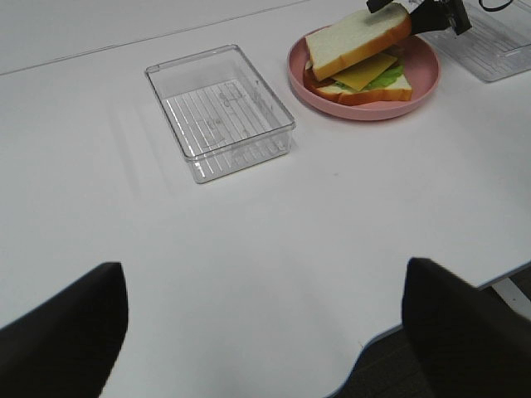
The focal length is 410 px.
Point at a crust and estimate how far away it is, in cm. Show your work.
Position in the image: (393, 35)
Opposite edges: (317, 78), (410, 23)
Apparent size = sqrt((410 - 317)^2 + (78 - 23)^2) = 108 px
Real size ≈ 13.3 cm
Depth = focal length * real size / apparent size = 410 * 13.3 / 108 = 50.5 cm
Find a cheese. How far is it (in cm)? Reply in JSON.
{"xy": [357, 76], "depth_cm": 54.3}
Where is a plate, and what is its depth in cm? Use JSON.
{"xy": [421, 61], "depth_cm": 58.2}
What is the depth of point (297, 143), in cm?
51.2
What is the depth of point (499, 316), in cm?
8.5
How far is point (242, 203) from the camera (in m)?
0.451
